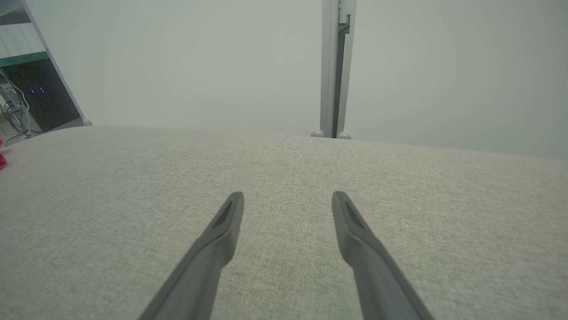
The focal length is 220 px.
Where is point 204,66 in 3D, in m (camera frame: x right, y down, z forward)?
(-0.222, -0.311, 0.609)

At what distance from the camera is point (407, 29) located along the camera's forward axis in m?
0.432

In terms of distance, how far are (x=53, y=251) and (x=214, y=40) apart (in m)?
0.588

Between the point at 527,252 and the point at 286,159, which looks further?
the point at 286,159

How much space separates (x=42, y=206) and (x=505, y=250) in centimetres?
33.9

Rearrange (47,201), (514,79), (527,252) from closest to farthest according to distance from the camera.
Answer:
(527,252) < (47,201) < (514,79)

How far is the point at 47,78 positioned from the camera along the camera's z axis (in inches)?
59.21

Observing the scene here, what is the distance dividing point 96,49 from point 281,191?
35.28 inches

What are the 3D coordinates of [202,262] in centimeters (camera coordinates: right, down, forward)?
(-2.6, 2.6, 6.8)

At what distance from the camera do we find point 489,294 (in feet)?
0.330

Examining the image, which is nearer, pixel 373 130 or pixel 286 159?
pixel 286 159

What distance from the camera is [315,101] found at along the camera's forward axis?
57.4 centimetres

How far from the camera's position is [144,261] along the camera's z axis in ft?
0.418

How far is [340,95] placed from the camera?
1.800ft

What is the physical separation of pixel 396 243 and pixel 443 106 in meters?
0.505

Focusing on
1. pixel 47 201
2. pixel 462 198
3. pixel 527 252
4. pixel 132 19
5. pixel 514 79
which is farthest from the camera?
pixel 132 19

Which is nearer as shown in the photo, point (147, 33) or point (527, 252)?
point (527, 252)

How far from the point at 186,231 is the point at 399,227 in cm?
13.8

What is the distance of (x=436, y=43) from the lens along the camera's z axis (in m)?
0.430

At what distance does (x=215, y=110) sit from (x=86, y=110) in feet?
2.037

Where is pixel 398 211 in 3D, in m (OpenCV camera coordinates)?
(0.079, 0.023, 0.152)

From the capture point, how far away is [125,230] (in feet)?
0.491

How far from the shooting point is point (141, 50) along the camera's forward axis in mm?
639
